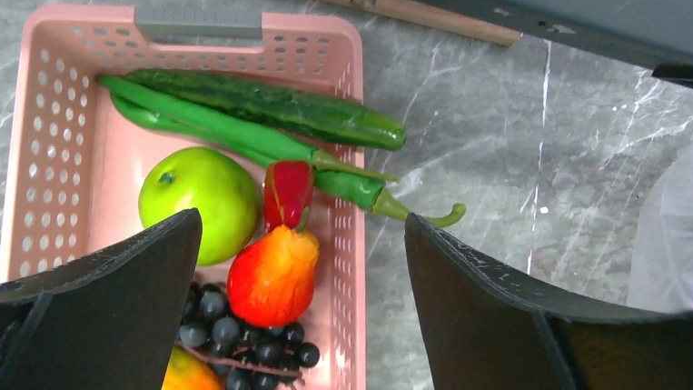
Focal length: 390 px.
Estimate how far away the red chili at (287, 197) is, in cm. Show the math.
True size ≈ 3.9 cm
Opposite edges: (286, 225), (290, 161)
Size in the image = √((290 − 286)² + (225 − 161)²) = 64 px
Distance from the camera = focal length × true size / size in the image = 390 × 3.9 / 64 = 23.8 cm
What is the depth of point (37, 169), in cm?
24.3
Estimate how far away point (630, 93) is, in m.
0.36
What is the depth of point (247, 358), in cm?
26.8
